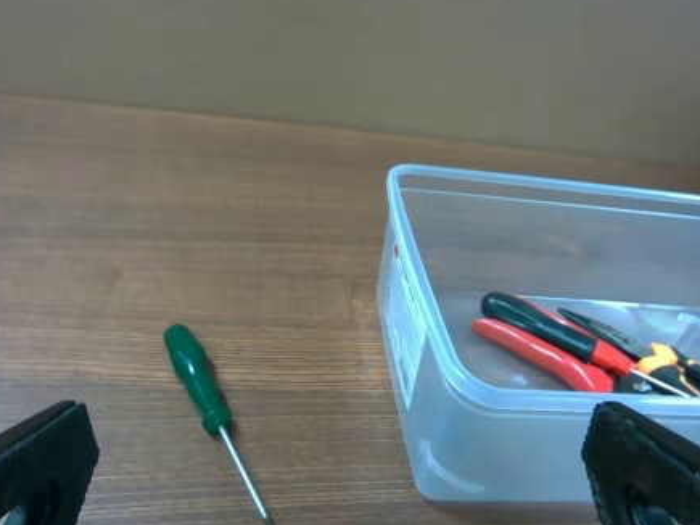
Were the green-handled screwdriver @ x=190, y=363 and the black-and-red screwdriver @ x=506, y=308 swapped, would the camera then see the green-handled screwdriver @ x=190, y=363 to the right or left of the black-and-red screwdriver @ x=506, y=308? right
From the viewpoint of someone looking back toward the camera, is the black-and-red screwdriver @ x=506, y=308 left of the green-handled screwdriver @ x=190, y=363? yes
